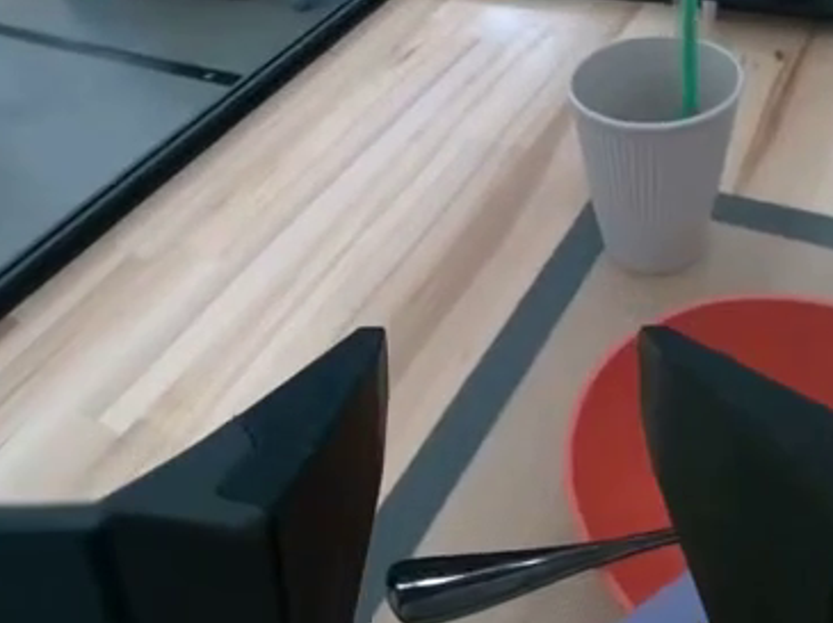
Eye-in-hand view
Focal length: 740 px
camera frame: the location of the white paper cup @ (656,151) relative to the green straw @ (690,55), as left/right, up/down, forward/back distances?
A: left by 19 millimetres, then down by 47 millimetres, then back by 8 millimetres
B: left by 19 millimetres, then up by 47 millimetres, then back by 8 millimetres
A
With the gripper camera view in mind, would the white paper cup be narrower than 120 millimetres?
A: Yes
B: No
A
